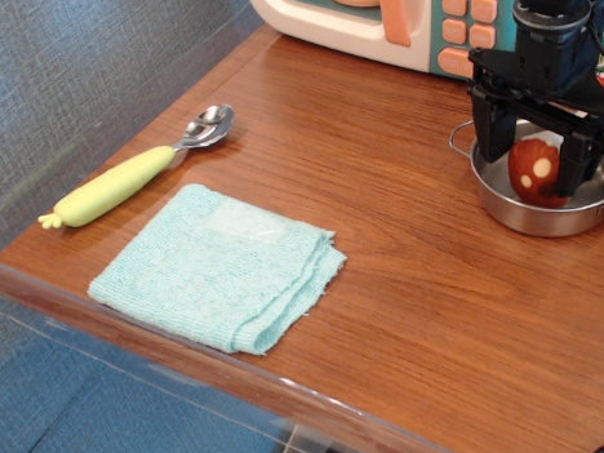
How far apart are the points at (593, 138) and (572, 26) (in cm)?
6.4
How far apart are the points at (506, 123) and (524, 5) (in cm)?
9.4
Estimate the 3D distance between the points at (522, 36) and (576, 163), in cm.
7.6
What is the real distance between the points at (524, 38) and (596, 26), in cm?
4.3
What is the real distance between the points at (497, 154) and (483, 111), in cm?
3.7
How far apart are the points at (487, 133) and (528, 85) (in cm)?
5.0
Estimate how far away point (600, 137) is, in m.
0.431
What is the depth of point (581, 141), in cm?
42.8
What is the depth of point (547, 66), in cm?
41.7
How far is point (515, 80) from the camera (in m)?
0.439
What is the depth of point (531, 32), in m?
0.412
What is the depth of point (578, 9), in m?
0.402
